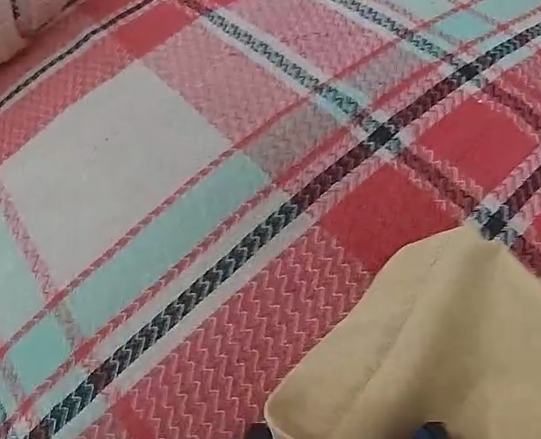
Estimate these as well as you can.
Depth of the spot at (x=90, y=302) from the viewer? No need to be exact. 0.14 metres.
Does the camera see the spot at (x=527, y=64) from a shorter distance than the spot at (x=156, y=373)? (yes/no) No.
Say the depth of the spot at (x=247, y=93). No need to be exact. 0.18 metres.
